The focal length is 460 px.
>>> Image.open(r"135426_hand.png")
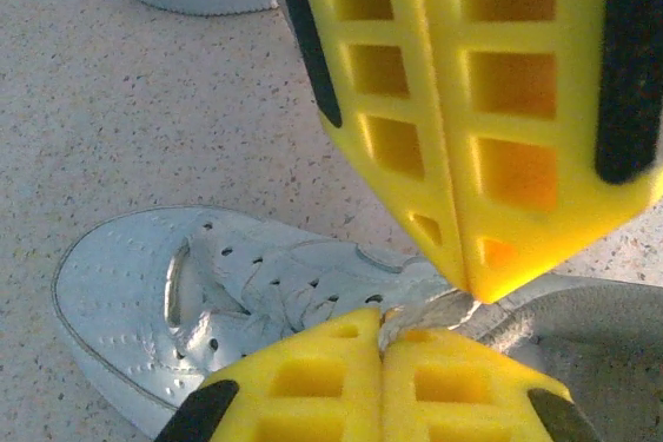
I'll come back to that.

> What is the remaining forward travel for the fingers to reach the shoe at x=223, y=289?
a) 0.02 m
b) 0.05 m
b
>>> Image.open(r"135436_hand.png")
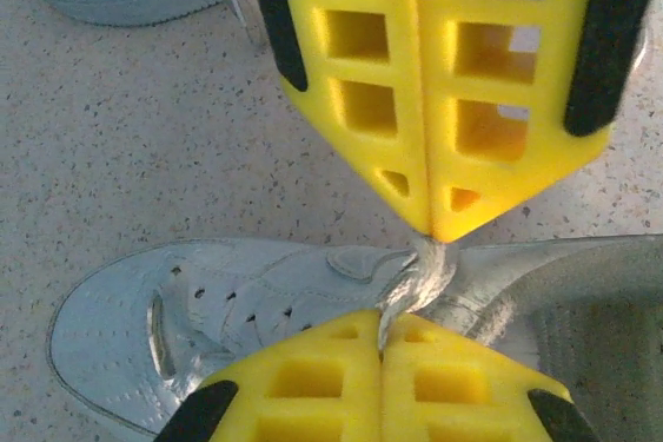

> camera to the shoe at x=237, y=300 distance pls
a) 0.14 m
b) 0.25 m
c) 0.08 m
a
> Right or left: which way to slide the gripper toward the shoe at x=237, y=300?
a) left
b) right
a
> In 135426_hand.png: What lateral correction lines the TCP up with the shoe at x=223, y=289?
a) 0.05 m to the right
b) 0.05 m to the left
b
